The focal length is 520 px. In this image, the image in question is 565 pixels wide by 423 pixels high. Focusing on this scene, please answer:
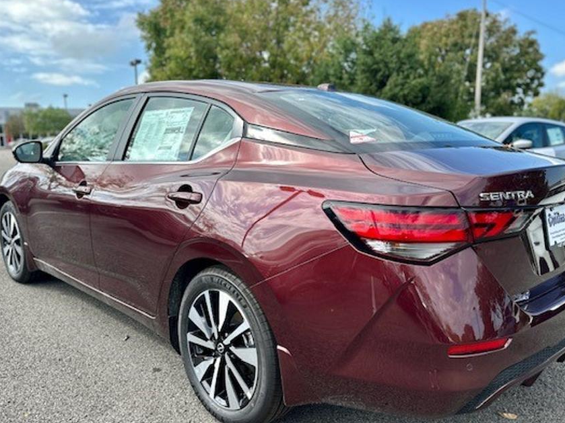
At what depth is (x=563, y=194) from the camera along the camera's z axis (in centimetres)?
211

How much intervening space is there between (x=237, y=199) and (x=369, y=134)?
682mm

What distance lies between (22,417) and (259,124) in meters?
1.80

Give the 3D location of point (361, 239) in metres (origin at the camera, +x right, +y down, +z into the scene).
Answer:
(0.28, 0.10, 1.83)

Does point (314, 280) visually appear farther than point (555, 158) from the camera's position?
No

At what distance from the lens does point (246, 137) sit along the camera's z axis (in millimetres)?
2434

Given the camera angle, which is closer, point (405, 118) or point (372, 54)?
point (405, 118)

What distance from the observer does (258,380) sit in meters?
2.20

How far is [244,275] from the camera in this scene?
216 centimetres

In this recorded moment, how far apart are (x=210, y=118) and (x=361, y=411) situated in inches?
65.1

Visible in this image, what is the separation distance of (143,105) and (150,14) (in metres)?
34.3

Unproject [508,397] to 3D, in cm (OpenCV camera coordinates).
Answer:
(117, 97, 264)

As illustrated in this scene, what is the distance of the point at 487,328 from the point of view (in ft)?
5.80

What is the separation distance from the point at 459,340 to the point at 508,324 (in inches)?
8.4

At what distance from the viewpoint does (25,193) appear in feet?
13.4

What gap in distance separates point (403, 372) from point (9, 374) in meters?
2.26

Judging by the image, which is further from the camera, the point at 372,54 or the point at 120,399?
the point at 372,54

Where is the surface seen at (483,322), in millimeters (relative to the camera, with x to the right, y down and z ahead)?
(694, 384, 1763)

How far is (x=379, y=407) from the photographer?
196 centimetres

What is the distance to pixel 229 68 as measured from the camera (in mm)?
25854

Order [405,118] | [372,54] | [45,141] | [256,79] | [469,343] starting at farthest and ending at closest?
[256,79] → [372,54] → [45,141] → [405,118] → [469,343]

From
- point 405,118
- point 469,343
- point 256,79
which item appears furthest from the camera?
point 256,79

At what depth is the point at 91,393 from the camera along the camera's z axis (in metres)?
2.71
